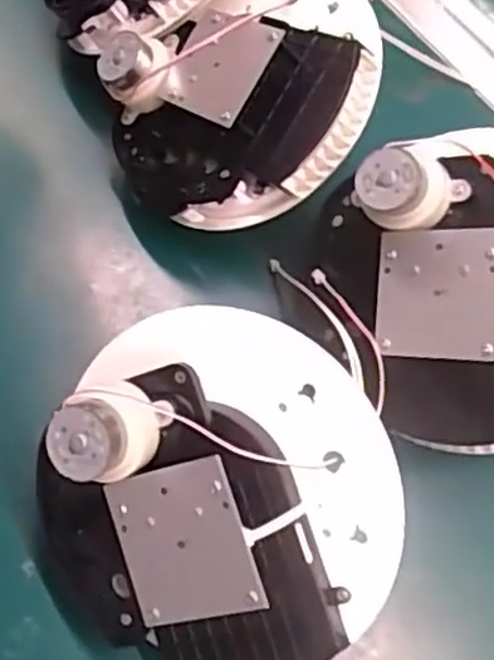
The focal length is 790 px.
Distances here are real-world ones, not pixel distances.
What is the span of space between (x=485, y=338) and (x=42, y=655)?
0.20m

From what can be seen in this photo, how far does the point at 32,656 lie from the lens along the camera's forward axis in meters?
0.30

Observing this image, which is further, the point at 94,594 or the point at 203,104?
the point at 203,104

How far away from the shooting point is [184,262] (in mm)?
373

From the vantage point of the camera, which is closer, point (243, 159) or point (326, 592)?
point (326, 592)

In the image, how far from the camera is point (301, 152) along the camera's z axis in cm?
31.6

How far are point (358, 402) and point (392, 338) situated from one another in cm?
5.1

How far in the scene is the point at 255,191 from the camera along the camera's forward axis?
13.06 inches

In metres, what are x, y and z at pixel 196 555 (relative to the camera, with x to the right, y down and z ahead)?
(-0.017, 0.070, 0.258)

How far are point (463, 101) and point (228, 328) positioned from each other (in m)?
0.22

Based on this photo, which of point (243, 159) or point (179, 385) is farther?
point (243, 159)

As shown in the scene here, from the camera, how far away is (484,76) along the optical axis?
0.42 metres

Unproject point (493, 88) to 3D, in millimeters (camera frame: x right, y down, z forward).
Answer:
(126, -126, 421)

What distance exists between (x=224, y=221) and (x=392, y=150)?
0.08m

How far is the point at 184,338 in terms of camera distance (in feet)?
0.93

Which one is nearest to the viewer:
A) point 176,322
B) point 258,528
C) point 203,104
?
point 258,528

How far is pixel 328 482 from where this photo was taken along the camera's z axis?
0.27m

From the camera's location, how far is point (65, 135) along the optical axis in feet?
1.59

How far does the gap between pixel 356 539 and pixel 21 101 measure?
33.5cm

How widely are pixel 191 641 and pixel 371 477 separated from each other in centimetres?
8.4

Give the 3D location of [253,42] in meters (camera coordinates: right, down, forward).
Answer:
(0.002, -0.117, 0.316)

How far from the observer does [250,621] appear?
0.27 m

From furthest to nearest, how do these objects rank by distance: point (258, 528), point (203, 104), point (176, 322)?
1. point (203, 104)
2. point (176, 322)
3. point (258, 528)
